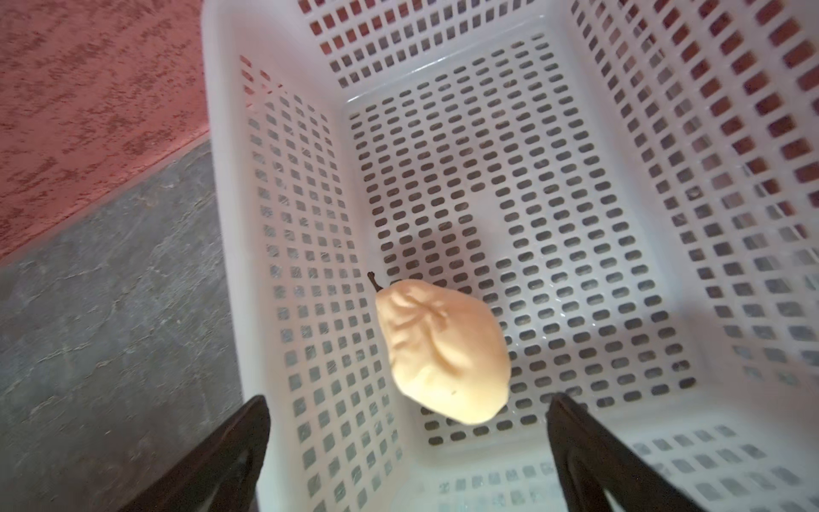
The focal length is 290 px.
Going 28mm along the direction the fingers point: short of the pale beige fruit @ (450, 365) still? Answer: Yes
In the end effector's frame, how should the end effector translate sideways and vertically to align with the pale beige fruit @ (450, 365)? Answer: Go 2.3cm right and 2.8cm down.
